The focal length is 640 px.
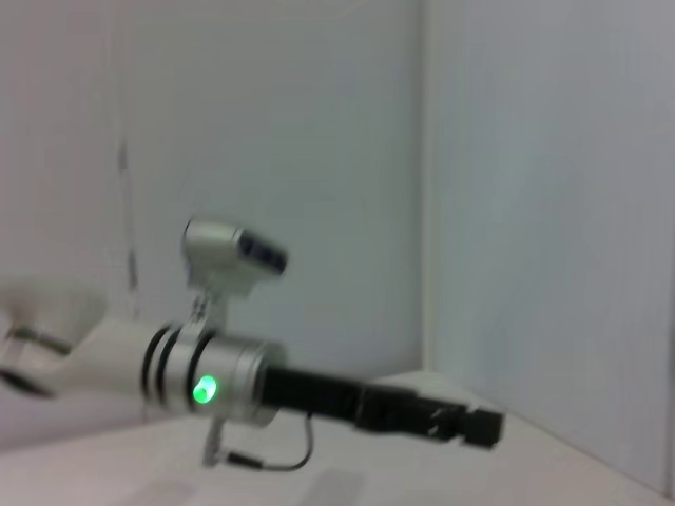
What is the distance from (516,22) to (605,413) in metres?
0.430

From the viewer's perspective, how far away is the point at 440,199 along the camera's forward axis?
86.5 centimetres

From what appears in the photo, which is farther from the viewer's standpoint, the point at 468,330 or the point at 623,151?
the point at 468,330

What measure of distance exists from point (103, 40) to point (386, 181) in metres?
0.382

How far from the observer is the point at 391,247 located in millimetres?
884

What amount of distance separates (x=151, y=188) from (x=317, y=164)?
0.208 metres

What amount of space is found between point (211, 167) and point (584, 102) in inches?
16.64

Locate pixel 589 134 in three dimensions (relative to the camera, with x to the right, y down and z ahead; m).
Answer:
(0.242, -0.119, 0.638)

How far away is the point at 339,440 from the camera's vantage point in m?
0.727

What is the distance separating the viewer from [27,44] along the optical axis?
0.679 meters

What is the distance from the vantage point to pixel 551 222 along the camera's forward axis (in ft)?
2.273

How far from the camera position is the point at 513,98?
2.389ft

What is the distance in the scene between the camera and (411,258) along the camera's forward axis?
35.47 inches

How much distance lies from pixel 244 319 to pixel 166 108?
27.7 centimetres

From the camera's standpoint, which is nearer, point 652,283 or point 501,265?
point 652,283

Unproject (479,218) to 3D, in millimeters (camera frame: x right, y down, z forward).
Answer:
(168, -45, 797)

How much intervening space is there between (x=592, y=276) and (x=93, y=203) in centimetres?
54.9

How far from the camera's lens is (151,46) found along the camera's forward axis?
28.44 inches

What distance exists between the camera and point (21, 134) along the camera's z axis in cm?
69.4

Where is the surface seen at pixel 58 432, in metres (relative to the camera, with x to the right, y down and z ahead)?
(-0.338, 0.211, 0.764)

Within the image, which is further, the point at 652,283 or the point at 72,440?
the point at 72,440
